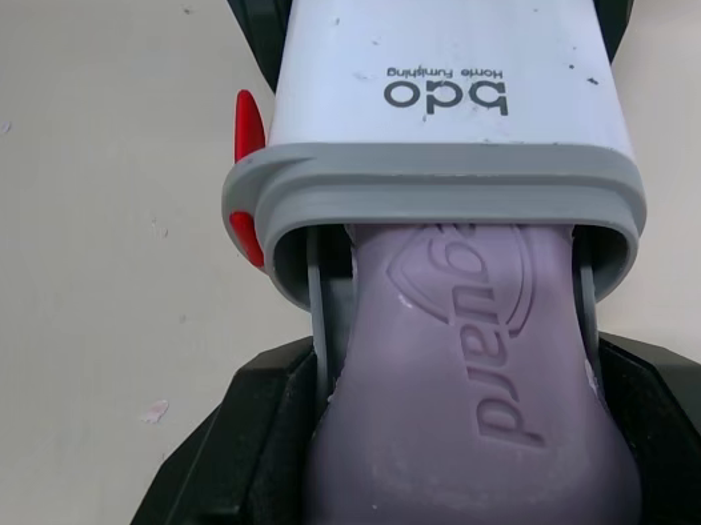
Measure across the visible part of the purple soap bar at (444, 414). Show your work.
Actual size ≈ 4.2 cm
Edges: (325, 414), (608, 414)
Size in the image = 608 - 325 = 283 px
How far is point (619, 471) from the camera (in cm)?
7.2
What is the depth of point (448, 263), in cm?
7.9
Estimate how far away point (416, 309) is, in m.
0.08
